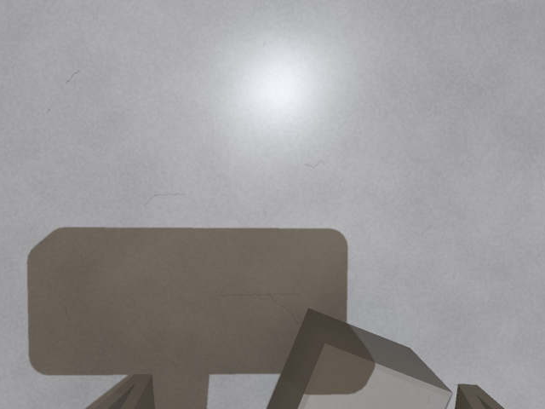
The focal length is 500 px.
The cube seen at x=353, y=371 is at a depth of 99 millimeters.
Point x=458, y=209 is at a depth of 127 millimeters.
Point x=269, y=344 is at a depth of 127 millimeters.
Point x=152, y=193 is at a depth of 123 millimeters.
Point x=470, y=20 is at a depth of 125 millimeters.
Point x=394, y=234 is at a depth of 127 millimeters.
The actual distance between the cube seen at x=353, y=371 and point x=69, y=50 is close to 99 millimeters.
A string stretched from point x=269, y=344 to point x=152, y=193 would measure 48 millimeters.
